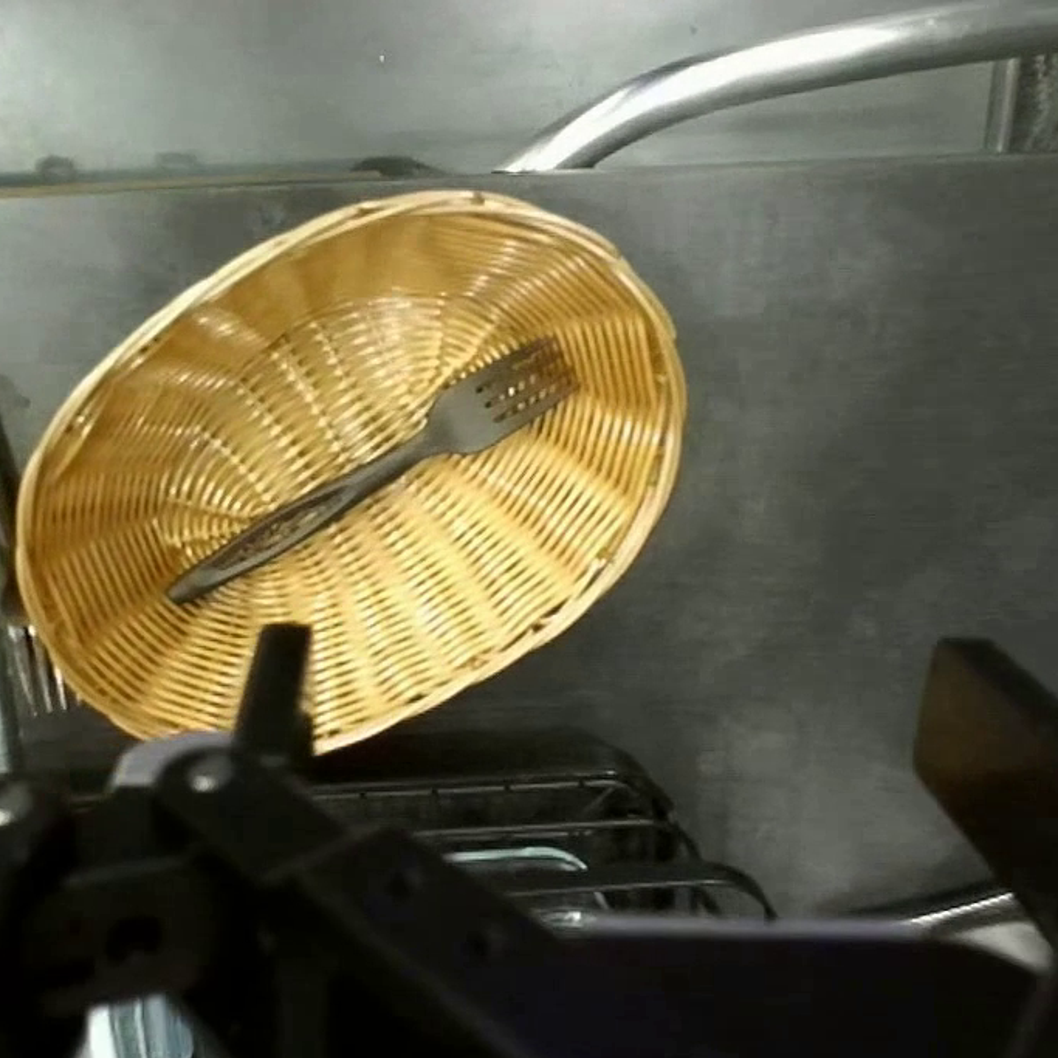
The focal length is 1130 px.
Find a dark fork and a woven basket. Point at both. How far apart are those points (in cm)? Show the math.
Dark fork: pixel (388, 463), depth ~ 40.0 cm
Woven basket: pixel (295, 357), depth ~ 39.5 cm
Offset in the image plane ~ 4.9 cm
Depth offset = 40.0 - 39.5 = 0.5 cm
Total distance = sqrt(offset in the image plane**2 + depth offset**2) = sqrt(4.9**2 + 0.5**2) = 4.9 cm
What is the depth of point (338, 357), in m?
0.393
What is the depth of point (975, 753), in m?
0.147
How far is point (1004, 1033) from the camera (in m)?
0.082
